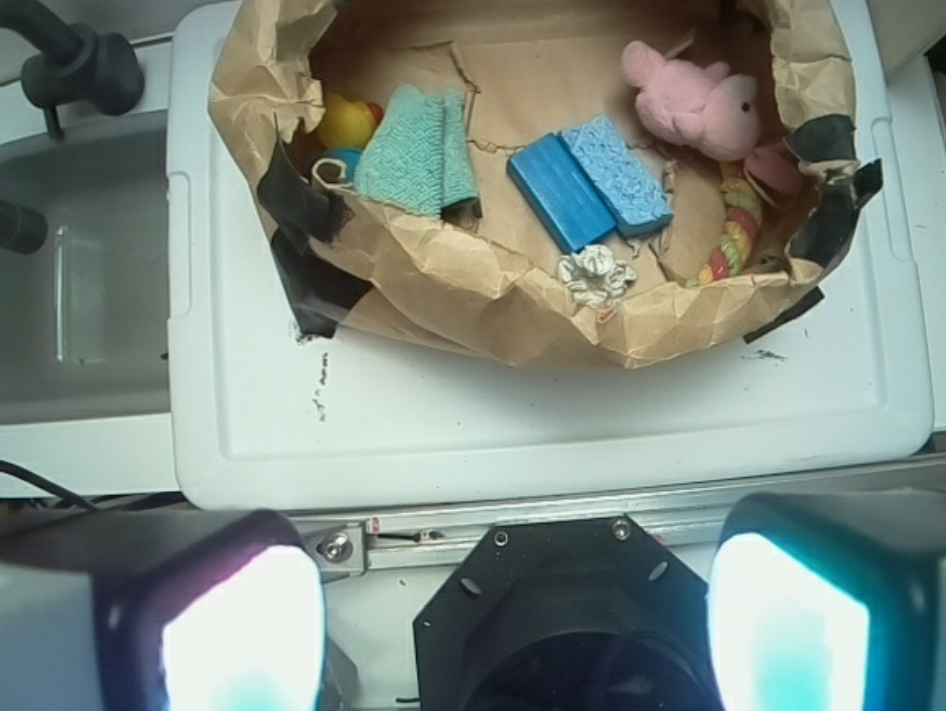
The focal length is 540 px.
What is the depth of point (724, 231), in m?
0.282
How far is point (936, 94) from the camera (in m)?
0.306
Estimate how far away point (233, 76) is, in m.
0.206
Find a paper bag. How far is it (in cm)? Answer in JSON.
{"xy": [521, 31], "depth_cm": 30.5}
